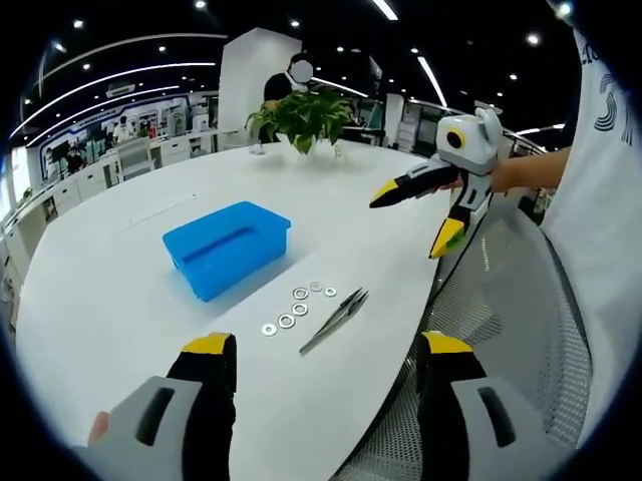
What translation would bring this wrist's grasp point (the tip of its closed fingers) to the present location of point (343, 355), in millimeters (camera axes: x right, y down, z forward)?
(15, 56, 79)

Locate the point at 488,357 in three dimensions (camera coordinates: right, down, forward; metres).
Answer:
(0.164, 0.115, 0.142)

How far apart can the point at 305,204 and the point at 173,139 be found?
2580 millimetres

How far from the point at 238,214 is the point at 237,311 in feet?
0.57

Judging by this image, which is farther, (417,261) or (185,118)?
(185,118)

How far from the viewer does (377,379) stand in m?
0.17

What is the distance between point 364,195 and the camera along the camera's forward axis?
1.916ft

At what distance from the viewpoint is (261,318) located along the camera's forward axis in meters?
0.22

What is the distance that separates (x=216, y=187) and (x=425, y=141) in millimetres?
6013

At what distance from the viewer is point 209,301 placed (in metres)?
0.23

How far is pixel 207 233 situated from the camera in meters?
0.29

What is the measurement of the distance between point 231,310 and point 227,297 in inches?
0.90

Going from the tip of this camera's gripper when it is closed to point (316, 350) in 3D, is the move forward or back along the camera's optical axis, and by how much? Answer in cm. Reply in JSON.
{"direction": "forward", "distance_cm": 8.2}

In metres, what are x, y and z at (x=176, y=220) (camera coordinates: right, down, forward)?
(-0.324, -0.047, 0.377)

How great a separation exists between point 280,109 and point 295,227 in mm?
551

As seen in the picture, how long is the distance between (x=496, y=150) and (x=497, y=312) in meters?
0.20

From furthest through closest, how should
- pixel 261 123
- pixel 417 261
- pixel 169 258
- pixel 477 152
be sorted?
pixel 261 123 > pixel 417 261 > pixel 169 258 > pixel 477 152

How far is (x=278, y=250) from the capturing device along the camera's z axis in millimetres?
313

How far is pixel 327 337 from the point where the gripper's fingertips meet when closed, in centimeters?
10.6

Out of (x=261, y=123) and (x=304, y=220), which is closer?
(x=304, y=220)

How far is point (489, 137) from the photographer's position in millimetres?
169

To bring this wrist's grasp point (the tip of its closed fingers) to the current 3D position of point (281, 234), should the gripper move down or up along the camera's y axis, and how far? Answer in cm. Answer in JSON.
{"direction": "up", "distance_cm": 7.0}

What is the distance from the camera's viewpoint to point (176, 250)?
25.4 cm

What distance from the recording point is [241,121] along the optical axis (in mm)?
2636

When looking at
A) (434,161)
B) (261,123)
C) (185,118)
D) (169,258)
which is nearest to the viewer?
(434,161)

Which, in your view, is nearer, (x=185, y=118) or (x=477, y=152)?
(x=477, y=152)

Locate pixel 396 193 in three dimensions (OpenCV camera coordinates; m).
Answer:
(0.091, -0.062, 0.255)
